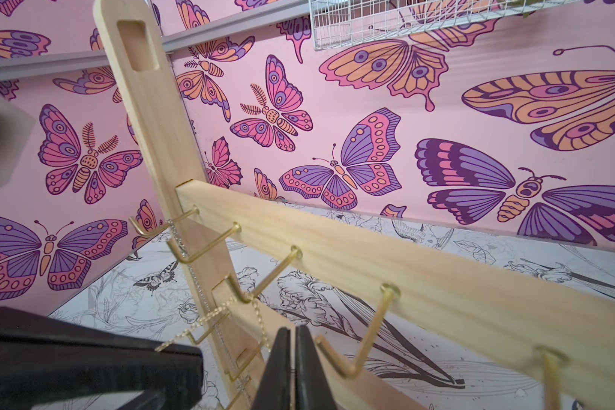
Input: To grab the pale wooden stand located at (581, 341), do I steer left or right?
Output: Right
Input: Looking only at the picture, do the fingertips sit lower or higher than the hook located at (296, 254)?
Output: Lower
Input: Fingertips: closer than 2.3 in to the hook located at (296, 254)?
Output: Yes
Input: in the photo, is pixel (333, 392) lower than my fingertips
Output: Yes
